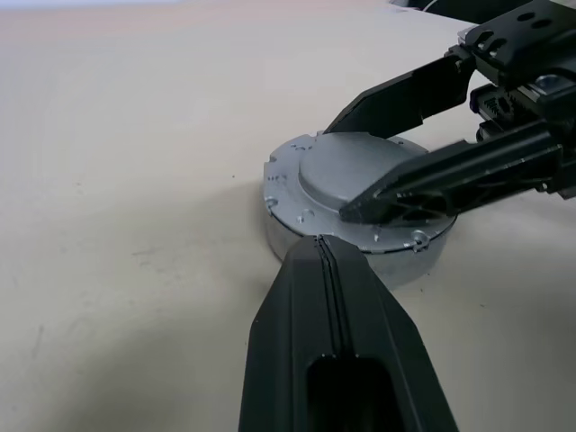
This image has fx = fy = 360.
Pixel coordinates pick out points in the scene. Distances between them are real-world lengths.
What distance separates the spot at pixel [490, 31] from the spot at pixel [80, 388]? Use a full sentence. -> distance from the spot at pixel [490, 31] to the spot at pixel [80, 388] is roughly 19.9 centimetres
Would you say the spot at pixel [358, 276] sits under 5 centimetres away from the camera? -> No
What's the length of the vector from the spot at pixel [310, 211] to the spot at pixel [433, 175]? Use a full sentence. -> Between the spot at pixel [310, 211] and the spot at pixel [433, 175], the distance is 4.9 centimetres.
How far apart are the spot at pixel [358, 276] and the spot at pixel [436, 236] in real space, point to point? Use a full sentence. -> The estimated distance from the spot at pixel [436, 236] to the spot at pixel [358, 276] is 7.7 centimetres.
Which object lies further away from the lens, the spot at pixel [490, 31] or the spot at pixel [306, 315]? Use a full sentence. -> Between the spot at pixel [490, 31] and the spot at pixel [306, 315], the more distant from the lens is the spot at pixel [490, 31].
Of the spot at pixel [80, 388] and the spot at pixel [436, 236], which one is farther from the camera? Use a full sentence. -> Given the spot at pixel [436, 236] and the spot at pixel [80, 388], the farther one from the lens is the spot at pixel [436, 236].
Let me know how far beyond the spot at pixel [433, 175] the spot at pixel [310, 211] sits along the viewing direction. Use a full sentence. -> Along the optical axis, the spot at pixel [310, 211] lies beyond the spot at pixel [433, 175] by 2.9 centimetres.
